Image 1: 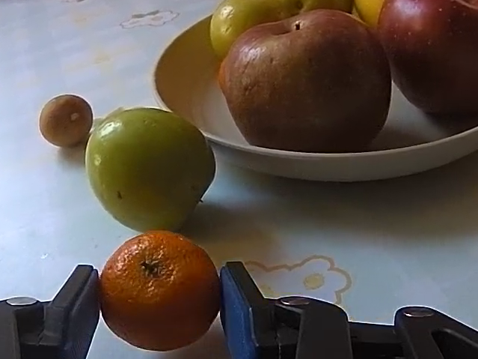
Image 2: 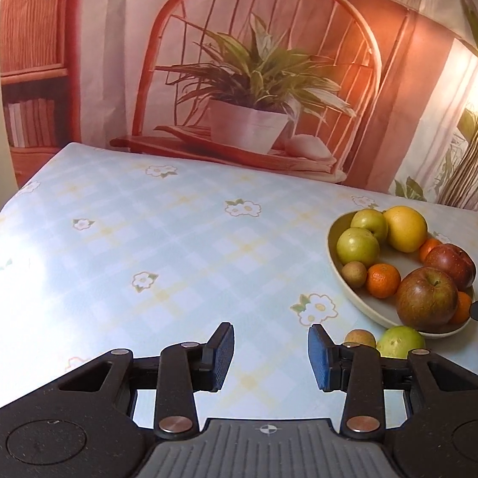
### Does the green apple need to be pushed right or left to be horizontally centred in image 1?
right

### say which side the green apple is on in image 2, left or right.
right

